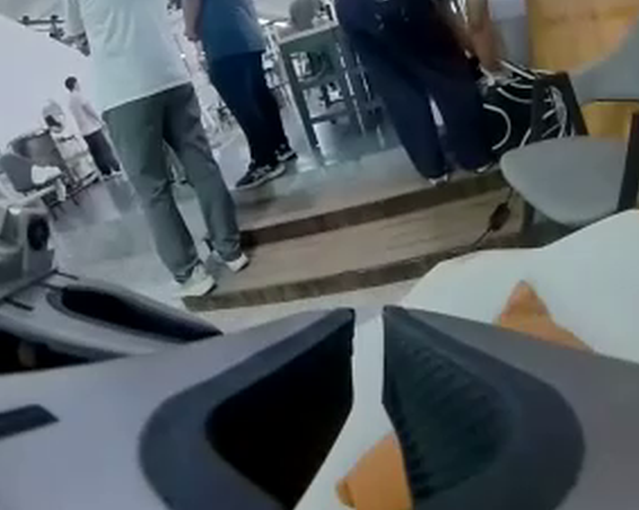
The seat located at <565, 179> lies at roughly 0.650 m from the camera.
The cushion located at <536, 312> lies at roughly 0.389 m from the camera.
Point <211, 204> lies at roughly 1.567 m from the camera.
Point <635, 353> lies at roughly 0.293 m from the camera.
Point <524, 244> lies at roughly 1.087 m from the camera.
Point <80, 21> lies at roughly 1.042 m from the camera.
